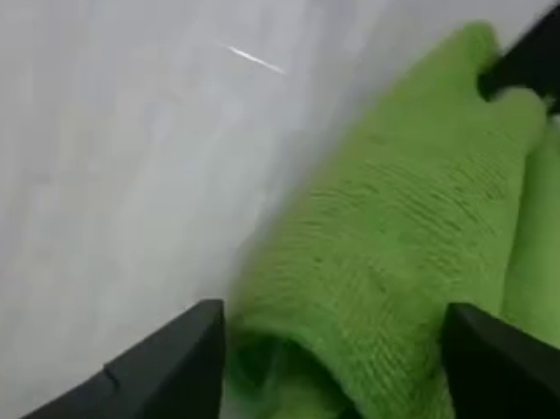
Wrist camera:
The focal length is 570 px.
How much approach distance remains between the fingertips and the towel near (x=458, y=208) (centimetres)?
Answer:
Approx. 3.3cm
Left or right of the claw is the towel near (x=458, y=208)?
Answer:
Right
